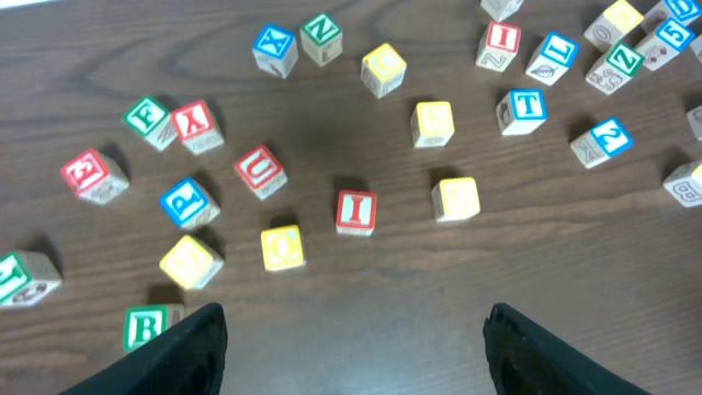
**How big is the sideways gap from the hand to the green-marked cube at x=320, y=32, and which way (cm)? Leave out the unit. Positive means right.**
-3.0

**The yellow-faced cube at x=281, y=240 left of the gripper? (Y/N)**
Y.

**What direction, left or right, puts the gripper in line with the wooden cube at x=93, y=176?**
left

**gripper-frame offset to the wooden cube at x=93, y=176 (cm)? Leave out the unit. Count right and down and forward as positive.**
(-20.9, 3.7, 19.2)

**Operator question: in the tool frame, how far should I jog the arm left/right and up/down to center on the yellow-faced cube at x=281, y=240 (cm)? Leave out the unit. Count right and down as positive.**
(-5.5, 7.9)

